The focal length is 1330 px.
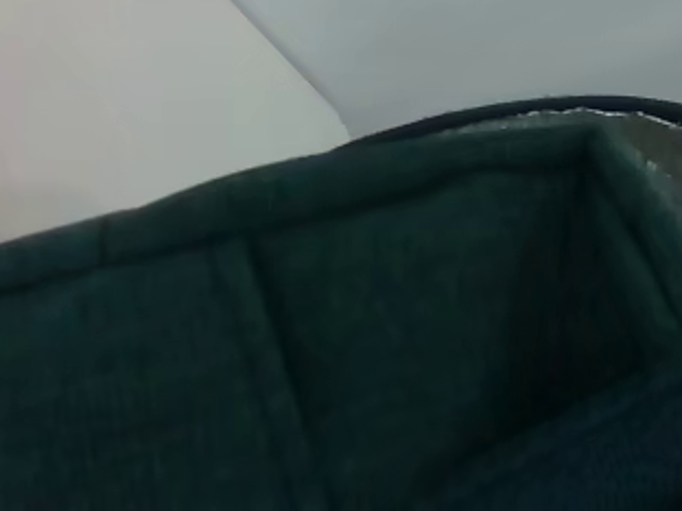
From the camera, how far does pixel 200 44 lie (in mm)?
628

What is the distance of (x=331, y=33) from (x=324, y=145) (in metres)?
0.09

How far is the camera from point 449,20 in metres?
0.79

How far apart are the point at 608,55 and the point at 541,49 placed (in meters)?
0.07

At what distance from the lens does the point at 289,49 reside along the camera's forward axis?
0.78m

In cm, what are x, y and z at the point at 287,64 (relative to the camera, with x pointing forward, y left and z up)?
(79.1, 3.2, 11.4)

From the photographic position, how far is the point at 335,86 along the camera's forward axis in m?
0.84

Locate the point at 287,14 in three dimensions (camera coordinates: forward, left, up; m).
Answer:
(0.733, 0.030, 0.133)

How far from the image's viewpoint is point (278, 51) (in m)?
0.77

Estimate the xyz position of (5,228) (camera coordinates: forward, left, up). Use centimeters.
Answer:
(38.7, 9.5, 0.8)

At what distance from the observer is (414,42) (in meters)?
0.80

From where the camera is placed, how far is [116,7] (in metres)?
0.54

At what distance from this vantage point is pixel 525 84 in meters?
0.91

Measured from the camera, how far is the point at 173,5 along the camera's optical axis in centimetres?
60.8
